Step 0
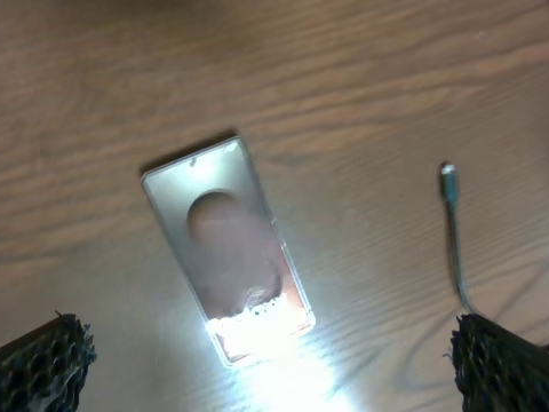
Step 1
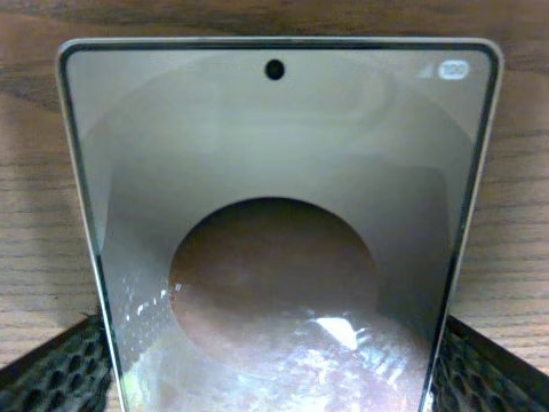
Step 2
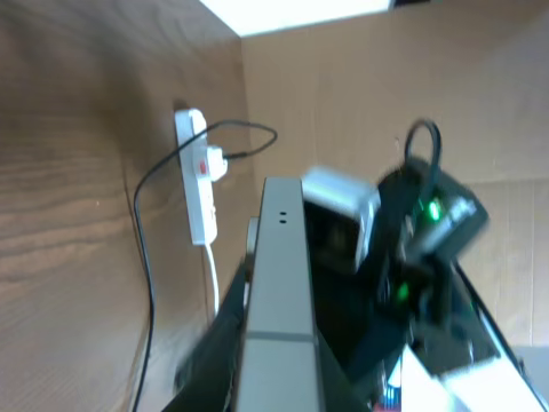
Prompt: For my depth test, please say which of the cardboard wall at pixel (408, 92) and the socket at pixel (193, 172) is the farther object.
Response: Between the socket at pixel (193, 172) and the cardboard wall at pixel (408, 92), the one that lies farther from the camera is the cardboard wall.

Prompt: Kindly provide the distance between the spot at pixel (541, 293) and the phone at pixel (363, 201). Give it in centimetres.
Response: The segment joining the spot at pixel (541, 293) and the phone at pixel (363, 201) has a length of 91.1 cm.

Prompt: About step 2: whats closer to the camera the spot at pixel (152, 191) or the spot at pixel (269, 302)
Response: The spot at pixel (152, 191) and the spot at pixel (269, 302) differ in depth, and the closer of them is the spot at pixel (269, 302).

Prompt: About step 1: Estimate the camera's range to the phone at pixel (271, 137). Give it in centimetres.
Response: The phone at pixel (271, 137) appears at a camera distance of 7.4 cm.

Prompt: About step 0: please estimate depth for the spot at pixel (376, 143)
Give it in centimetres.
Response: From where the picture was taken, the spot at pixel (376, 143) is about 30.7 cm away.

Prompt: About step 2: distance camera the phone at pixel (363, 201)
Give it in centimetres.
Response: From where the picture was taken, the phone at pixel (363, 201) is about 17.9 cm away.

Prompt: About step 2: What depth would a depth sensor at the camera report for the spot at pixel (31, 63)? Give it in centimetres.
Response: Relative to the camera, the spot at pixel (31, 63) sits at a depth of 29.1 cm.

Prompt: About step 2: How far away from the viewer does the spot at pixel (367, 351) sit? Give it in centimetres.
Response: The picture puts the spot at pixel (367, 351) at a depth of 18.4 cm.

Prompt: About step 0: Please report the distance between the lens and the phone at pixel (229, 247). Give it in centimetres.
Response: Relative to the camera, the phone at pixel (229, 247) sits at a depth of 28.7 cm.

